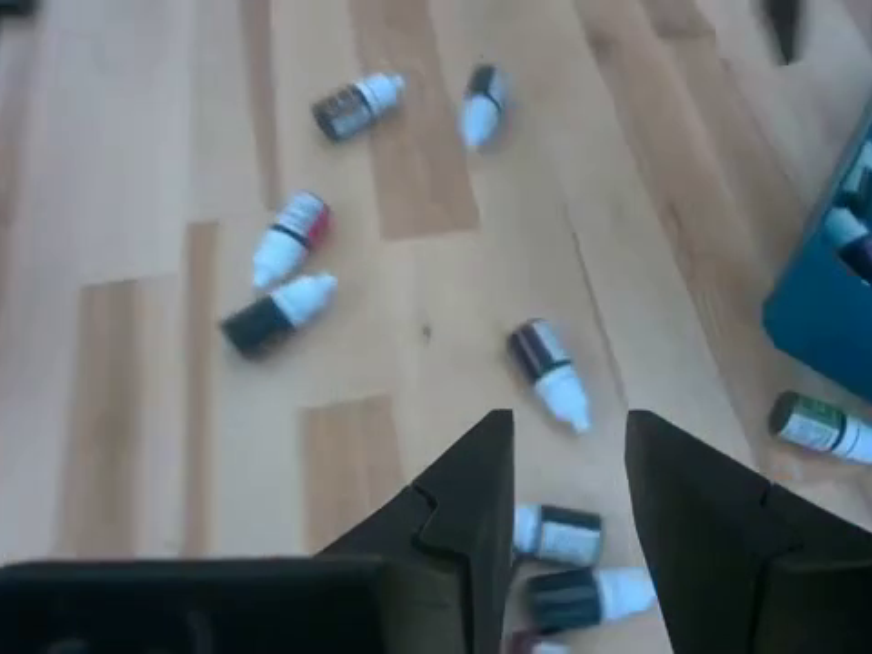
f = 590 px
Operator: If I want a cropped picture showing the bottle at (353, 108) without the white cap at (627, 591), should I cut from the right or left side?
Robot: right
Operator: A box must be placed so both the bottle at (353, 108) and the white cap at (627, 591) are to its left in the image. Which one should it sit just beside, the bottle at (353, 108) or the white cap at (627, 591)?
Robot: the white cap
